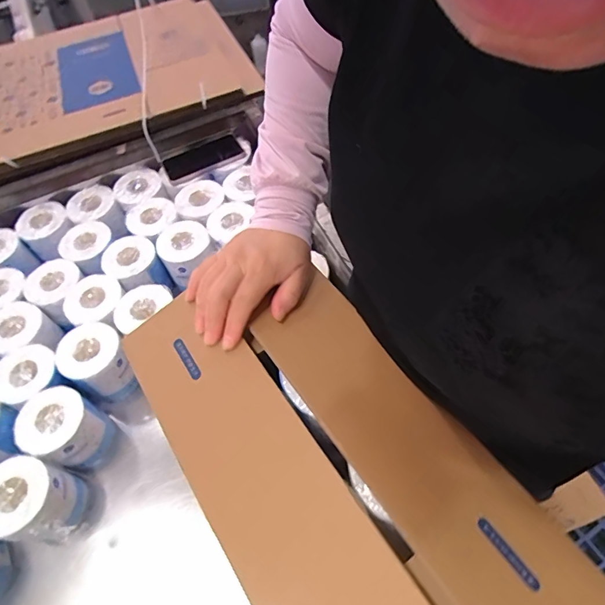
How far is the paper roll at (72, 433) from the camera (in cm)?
64.8
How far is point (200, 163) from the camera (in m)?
0.893
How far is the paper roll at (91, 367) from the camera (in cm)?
71.3
